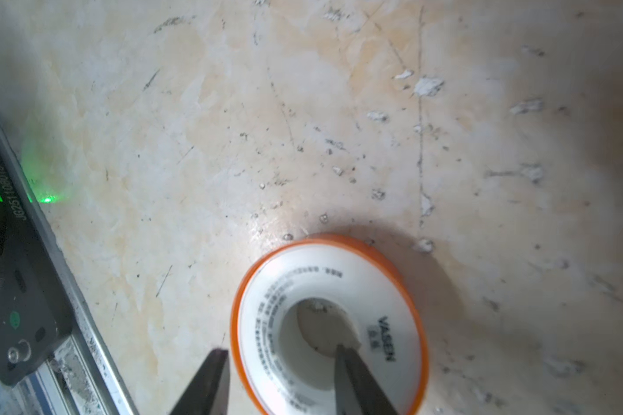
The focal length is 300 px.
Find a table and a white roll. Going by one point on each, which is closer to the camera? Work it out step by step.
Table: at (249, 98), depth ≈ 14.2 cm
White roll: at (386, 300), depth ≈ 9.9 cm
Compare the depths: 9.9 < 14.2
Answer: white roll
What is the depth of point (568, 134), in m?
0.10
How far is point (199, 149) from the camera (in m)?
0.15
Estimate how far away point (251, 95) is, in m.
0.14
